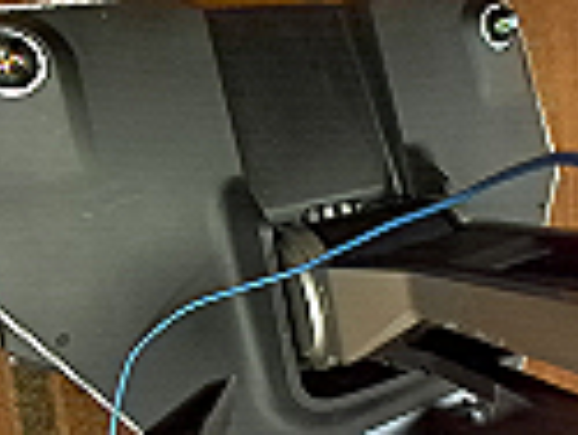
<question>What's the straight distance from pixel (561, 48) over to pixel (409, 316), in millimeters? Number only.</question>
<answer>1019</answer>
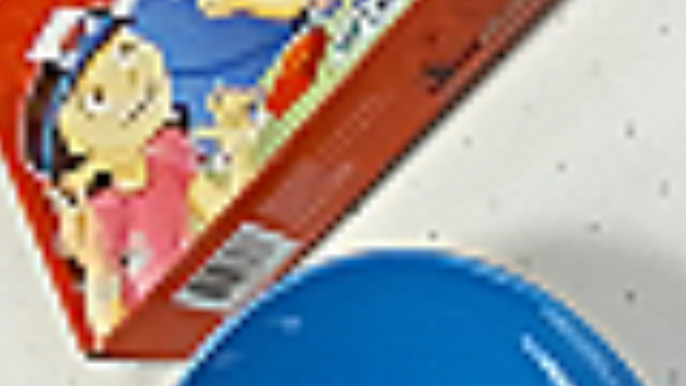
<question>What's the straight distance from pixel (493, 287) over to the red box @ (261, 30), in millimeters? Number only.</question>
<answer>130</answer>
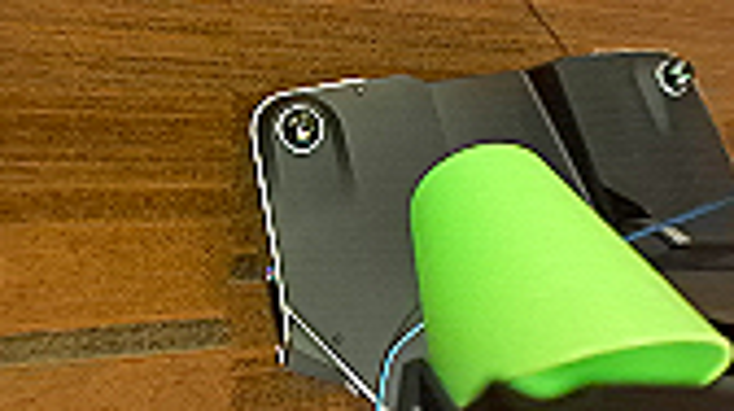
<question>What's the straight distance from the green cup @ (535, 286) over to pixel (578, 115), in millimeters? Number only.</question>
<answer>515</answer>
